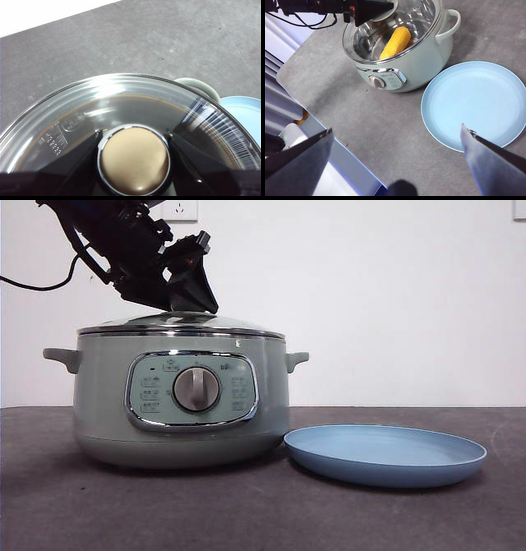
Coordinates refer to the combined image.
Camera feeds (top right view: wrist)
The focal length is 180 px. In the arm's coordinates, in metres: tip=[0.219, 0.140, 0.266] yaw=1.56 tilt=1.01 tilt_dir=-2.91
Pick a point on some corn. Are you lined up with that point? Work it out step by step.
Corn: at (394, 43)
Spot straight below the gripper: (446, 187)
Error right in the picture ≈ -0.068 m
Error up in the picture ≈ 0.305 m
Picture right, in the arm's axes = (cos(yaw), sin(yaw)) = (cos(1.56), sin(1.56)) = (0.011, 1.000)
Picture up, in the arm's axes = (-sin(yaw), cos(yaw)) = (-1.000, 0.011)
Move = error right × picture right + error up × picture up = -0.068 × (0.011, 1.000) + 0.305 × (-1.000, 0.011) = (-0.306, -0.065) m
Goal = tip + move = (0.219, 0.140) + (-0.306, -0.065) = (-0.087, 0.075) m
Length of the move = √((-0.306)² + (-0.065)²) = 0.313 m
Lined up (within 0.02 m)? 0.313 ≥ 0.02, so no
